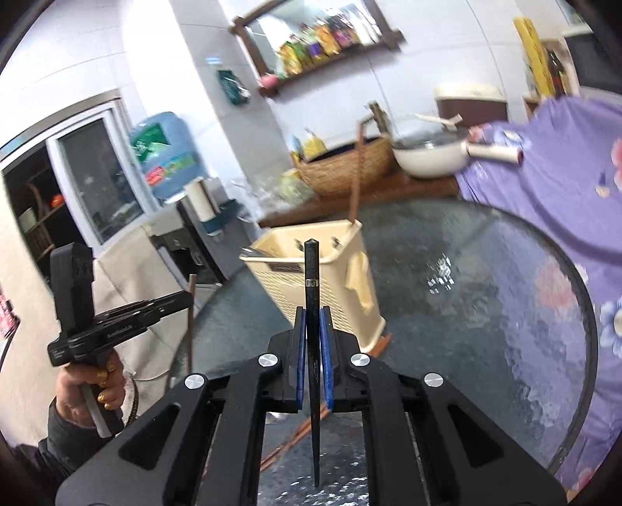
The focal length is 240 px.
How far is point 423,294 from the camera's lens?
12.89 inches

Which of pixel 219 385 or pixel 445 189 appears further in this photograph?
pixel 445 189

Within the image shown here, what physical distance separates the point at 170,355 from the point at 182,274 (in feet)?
1.47

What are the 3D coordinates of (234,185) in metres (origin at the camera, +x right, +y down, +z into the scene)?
(-0.346, -0.301, 1.018)

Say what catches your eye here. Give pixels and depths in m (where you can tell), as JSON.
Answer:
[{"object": "water bottle", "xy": [167, 155]}, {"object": "black chopstick", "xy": [312, 280], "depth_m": 0.116}]

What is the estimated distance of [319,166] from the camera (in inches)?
30.98

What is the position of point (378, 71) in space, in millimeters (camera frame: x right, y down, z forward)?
(306, -818, 831)

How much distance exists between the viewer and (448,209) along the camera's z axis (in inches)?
19.61

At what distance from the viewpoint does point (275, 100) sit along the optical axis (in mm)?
1106

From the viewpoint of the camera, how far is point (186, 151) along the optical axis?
36.21 inches

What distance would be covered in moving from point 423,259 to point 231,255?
89.9 cm

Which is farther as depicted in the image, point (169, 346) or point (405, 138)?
point (169, 346)

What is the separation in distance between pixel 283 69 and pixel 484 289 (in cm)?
118.1

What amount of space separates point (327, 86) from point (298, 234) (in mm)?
1021

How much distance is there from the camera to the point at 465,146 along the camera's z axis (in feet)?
1.78

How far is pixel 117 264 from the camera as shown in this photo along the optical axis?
86.1cm

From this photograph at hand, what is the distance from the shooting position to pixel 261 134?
3.541 feet

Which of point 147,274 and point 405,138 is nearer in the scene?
point 405,138
